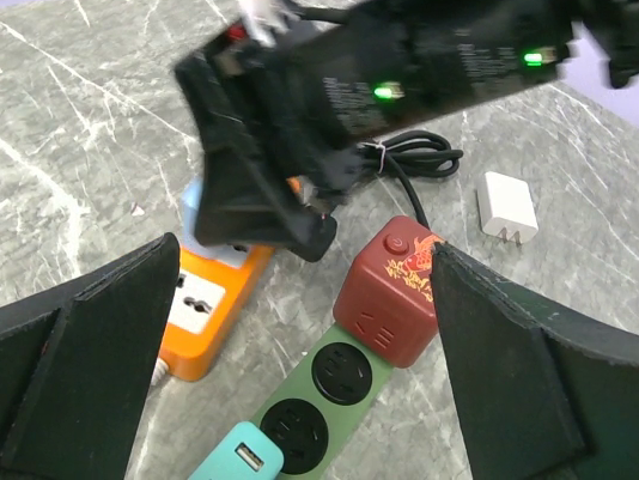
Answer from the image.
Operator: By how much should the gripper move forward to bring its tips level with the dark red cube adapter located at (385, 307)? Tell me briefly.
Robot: Roughly 1.3 in.
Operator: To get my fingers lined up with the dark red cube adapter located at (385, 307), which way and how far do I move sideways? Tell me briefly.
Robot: About 1.6 in to the right.
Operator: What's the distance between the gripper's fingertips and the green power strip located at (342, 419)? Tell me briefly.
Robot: Roughly 5.9 in.
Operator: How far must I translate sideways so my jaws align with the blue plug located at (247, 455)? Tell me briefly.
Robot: Looks like 1.0 in to the left.
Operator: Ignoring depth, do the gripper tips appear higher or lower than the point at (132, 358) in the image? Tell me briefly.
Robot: The gripper tips are higher in the image.
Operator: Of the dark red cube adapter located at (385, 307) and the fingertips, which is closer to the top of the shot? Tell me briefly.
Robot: The fingertips are closer to the top edge than the dark red cube adapter located at (385, 307).
